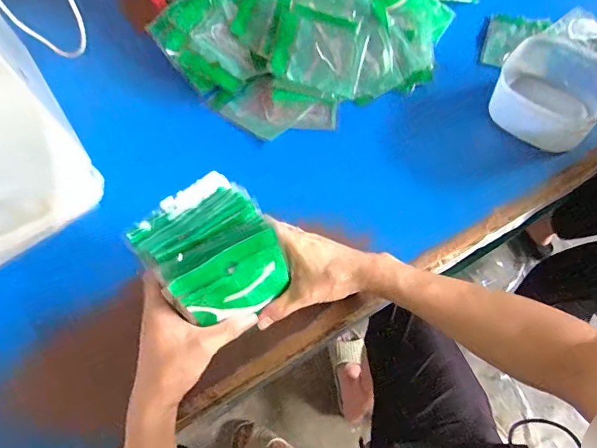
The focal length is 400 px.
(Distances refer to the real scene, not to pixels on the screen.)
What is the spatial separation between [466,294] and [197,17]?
58.7cm

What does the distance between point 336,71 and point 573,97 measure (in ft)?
1.207

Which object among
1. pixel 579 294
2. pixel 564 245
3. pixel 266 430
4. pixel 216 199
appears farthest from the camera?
pixel 564 245

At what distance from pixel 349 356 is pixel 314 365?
0.104 meters

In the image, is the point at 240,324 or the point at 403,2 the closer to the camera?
the point at 240,324

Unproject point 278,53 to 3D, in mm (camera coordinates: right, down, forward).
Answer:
(-27, -258, 650)

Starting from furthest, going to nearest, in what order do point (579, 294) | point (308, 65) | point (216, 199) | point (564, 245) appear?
point (564, 245), point (579, 294), point (308, 65), point (216, 199)

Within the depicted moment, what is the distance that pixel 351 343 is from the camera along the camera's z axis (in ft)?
3.490

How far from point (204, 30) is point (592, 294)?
0.975m

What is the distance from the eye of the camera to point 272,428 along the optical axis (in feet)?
3.426

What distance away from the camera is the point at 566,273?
2.962 ft

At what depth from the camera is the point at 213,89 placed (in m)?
0.658

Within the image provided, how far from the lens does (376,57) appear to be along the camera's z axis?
25.54 inches

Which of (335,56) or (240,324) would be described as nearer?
(240,324)

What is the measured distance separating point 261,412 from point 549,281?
0.831 m

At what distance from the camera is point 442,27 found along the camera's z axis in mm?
683

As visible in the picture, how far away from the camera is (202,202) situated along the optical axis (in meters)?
0.405

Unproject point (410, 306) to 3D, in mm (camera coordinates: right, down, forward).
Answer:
(123, 91, 418)

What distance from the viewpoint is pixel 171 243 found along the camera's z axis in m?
0.384

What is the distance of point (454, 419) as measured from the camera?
0.548m

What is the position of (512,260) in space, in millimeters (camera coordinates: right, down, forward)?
(704, 120, 1233)

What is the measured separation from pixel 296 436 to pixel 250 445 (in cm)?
12.1
